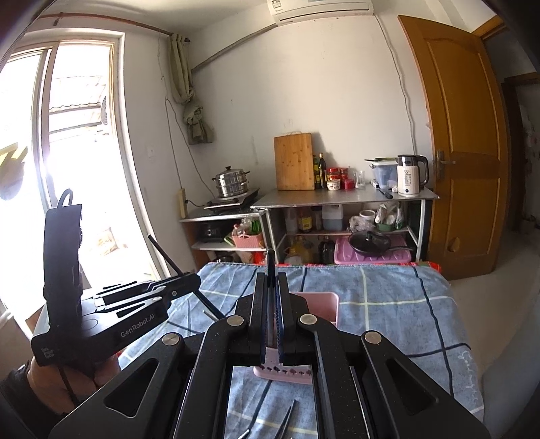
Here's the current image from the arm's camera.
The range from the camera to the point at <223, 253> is 1.81 m.
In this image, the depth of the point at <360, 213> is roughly 1.51 m.
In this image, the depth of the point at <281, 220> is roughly 1.61 m.
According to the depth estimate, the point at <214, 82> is 1.52 m from the camera.
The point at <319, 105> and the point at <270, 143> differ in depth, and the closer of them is the point at <319, 105>.
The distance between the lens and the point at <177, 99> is 1.42 m.
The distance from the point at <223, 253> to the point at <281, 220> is 0.61 m.
